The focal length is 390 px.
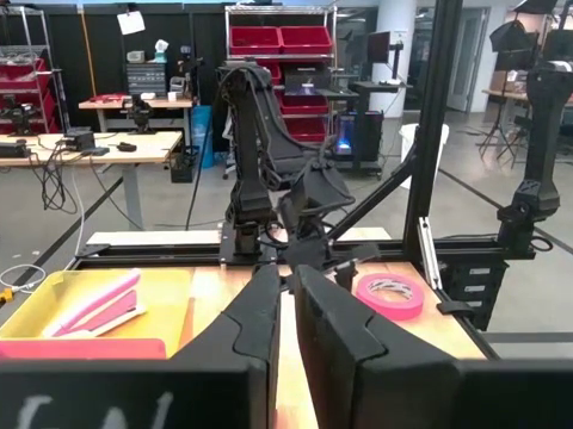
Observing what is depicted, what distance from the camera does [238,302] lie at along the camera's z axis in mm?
80

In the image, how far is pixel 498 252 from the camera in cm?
88.8

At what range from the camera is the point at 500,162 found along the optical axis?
181.10 inches

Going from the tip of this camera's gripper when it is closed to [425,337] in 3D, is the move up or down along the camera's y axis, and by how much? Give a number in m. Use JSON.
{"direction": "down", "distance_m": 0.181}

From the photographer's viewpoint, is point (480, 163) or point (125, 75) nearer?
point (125, 75)

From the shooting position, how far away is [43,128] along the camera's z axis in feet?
11.238

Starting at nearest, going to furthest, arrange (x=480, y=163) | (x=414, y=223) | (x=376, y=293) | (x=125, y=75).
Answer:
(x=376, y=293), (x=414, y=223), (x=125, y=75), (x=480, y=163)

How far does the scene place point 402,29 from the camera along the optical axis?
391.8cm

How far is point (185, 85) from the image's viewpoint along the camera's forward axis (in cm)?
381.9

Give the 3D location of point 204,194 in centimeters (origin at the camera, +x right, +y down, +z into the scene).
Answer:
(-75.2, -17.9, 348.5)

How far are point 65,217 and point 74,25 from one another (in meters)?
2.098

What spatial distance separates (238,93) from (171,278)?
0.387 metres

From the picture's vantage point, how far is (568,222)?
3223 mm

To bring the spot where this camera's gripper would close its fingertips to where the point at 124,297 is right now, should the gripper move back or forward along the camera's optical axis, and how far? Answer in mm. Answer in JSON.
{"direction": "forward", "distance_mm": 519}

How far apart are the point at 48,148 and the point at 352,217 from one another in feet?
6.440

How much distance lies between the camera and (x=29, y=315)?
1.894ft

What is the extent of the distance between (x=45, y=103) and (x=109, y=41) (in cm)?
91.9

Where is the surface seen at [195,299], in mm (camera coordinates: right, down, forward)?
(-173, 161, 715)

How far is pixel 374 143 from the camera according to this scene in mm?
3839

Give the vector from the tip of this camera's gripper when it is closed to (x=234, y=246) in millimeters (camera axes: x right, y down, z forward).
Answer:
(-118, 50, 744)

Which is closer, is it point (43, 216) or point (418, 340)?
point (418, 340)

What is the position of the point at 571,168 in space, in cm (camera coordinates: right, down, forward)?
(318.8, -51.6, 460.0)

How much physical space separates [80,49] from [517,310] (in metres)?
4.385

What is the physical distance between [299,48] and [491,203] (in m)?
2.230

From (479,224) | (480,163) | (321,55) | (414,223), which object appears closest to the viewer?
(414,223)

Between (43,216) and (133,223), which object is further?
(43,216)

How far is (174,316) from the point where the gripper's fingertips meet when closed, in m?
0.612
